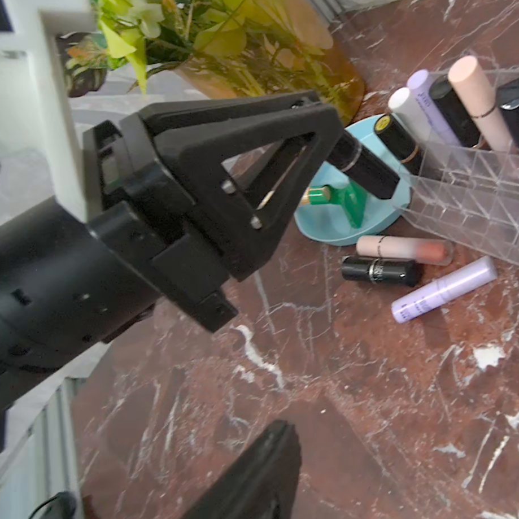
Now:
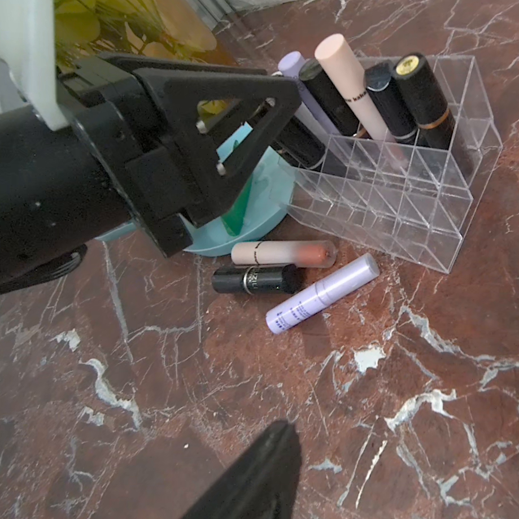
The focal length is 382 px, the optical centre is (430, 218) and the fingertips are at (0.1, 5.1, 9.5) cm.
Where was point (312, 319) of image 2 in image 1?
[432, 313]
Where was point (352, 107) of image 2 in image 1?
[477, 122]
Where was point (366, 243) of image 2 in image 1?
[482, 248]
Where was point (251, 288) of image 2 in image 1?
[376, 279]
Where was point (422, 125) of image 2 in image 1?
out of view
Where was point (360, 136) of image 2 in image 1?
[480, 148]
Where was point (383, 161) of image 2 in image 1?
[502, 170]
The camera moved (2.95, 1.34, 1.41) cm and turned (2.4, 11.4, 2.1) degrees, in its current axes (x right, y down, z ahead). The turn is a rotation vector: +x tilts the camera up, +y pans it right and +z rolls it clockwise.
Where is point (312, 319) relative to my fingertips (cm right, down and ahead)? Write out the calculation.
In image 1: (432, 313)
Lens distortion: small
With the camera's turn undone = (432, 313) rotated by (-2.4, -11.4, -2.1) degrees = (359, 333)
Parallax in x = 359 − 312 = 47 px
Pixels from centre = 359 − 430 = -71 px
Depth = (focal length × move right − pixels from centre × move ahead) ÷ parallax = (382 × 2.95 − (-71) × 1.41) ÷ 47 = (1126.9 − (-100.11)) ÷ 47 = 1227.01 ÷ 47 = 26.1 cm
Right of the camera ≈ -8.1 cm
Down from the camera ≈ 6.5 cm
From the fingertips = (right, down, depth) − fingertips = (-8.1, 6.5, 26.1) − (0.1, 5.1, 9.5) = (-8.2, 1.4, 16.6) cm
Is that point where the fingertips would close? no
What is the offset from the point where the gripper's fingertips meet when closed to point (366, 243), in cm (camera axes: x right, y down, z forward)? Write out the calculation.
In image 1: (482, 248)
Lens distortion: small
With the camera's turn undone = (482, 248) rotated by (-2.4, -11.4, -2.1) degrees = (407, 263)
Parallax in x = 407 − 366 = 41 px
Pixels from centre = 407 − 430 = -23 px
Depth = (focal length × move right − pixels from centre × move ahead) ÷ parallax = (382 × 2.95 − (-23) × 1.41) ÷ 41 = (1126.9 − (-32.43)) ÷ 41 = 1159.33 ÷ 41 = 28.3 cm
Right of the camera ≈ -4.7 cm
Down from the camera ≈ 1.7 cm
From the fingertips = (right, down, depth) − fingertips = (-4.7, 1.7, 28.3) − (0.1, 5.1, 9.5) = (-4.8, -3.4, 18.8) cm
Is that point where the fingertips would close? no
